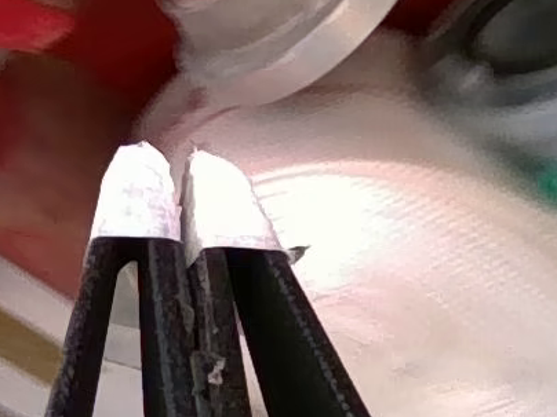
Q1. What's the depth to the surface at (508, 164)? No need to be exact.
A1. 40 centimetres

Q2. For the log: distance between the surface at (7, 369) and the surface at (4, 306)? No need to be exact.
A2. 5 centimetres

Q3. Work out how far the surface at (474, 386) is from the camera's viewpoint. No need to be exact.
A3. 48 centimetres

Q4. Estimate the true distance between the surface at (383, 249) and the surface at (508, 164). No need to be exact.
A4. 6 centimetres

Q5. Find the depth of the surface at (429, 198). No need to be exact.
A5. 38 centimetres

